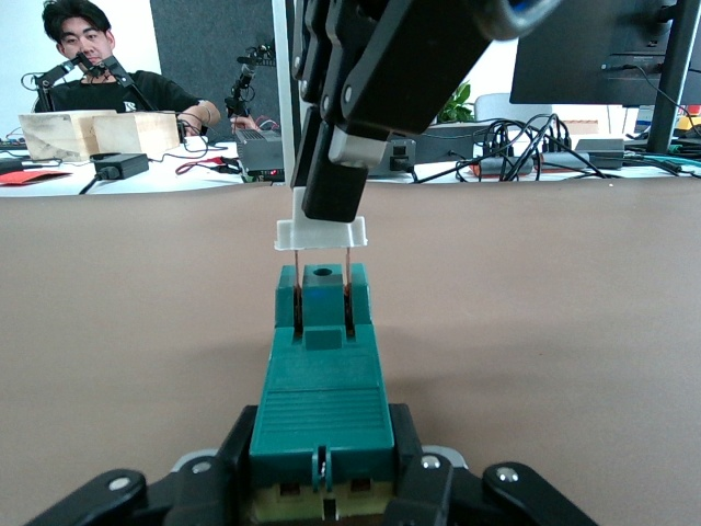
Prompt: Which is more close to camera, pixel 547,55 or pixel 634,182?
Response: Pretty sure it's pixel 634,182.

Prompt: How far is pixel 671,502 from where the picture was taken?
Response: Its depth is about 13.4 cm.

Prompt: If you measured from the camera, would pixel 572,175 or pixel 460,351 be closer?
Response: Pixel 460,351 is nearer the lens.

Prompt: What is the Euclidean distance between pixel 671,502 and pixel 634,182?
Response: The distance is about 58.5 cm.

Prompt: I need the actual distance from pixel 158,425 to pixel 460,351, not the on-screen one.
Response: The distance is about 14.2 cm.

Prompt: Depth reading at pixel 338,439?
Response: I'd estimate 12.2 cm.

Prompt: I need to know: is pixel 158,425 over 10 cm from the camera?
Response: Yes

Prompt: For the log: distance between pixel 338,439 and pixel 547,55?
Response: 89.0 cm

